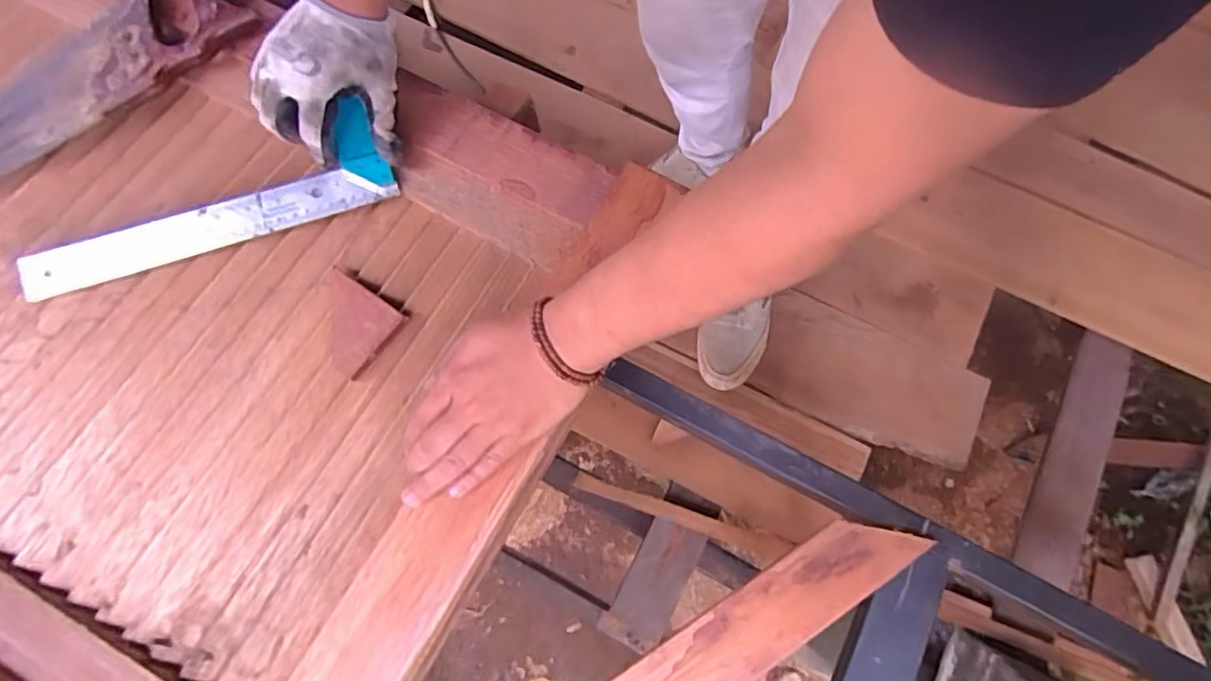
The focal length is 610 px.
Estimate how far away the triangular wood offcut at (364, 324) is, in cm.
50.6
